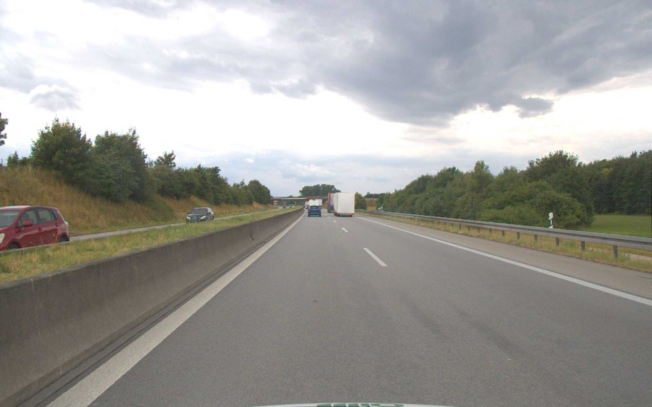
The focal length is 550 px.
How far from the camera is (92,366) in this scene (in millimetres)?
5101

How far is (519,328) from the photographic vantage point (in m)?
6.87

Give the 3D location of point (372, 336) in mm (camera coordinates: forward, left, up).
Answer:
(6323, -472, -1499)

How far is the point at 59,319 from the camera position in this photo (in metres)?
5.18

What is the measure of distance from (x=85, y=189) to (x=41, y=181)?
5.41 metres

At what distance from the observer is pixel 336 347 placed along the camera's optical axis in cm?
588

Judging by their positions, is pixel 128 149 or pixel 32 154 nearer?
pixel 32 154

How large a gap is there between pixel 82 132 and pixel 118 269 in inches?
2045

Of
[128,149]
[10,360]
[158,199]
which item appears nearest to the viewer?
[10,360]

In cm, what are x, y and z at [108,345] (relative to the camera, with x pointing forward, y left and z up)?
(573, 233, -145)

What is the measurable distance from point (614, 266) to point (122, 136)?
6060 centimetres

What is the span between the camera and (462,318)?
7.36 metres

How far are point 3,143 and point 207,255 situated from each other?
44003 mm

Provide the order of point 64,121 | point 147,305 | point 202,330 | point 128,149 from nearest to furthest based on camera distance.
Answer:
point 202,330 < point 147,305 < point 64,121 < point 128,149

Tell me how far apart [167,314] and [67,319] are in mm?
2256

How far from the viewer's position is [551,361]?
211 inches

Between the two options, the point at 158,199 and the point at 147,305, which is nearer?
the point at 147,305

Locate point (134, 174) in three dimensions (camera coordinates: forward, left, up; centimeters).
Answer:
(6387, 2294, 289)

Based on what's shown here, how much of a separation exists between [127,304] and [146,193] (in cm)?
6439

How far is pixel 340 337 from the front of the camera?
6.25 m

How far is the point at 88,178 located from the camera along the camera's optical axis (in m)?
56.9

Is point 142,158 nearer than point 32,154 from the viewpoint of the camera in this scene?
No

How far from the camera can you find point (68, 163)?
5124 centimetres
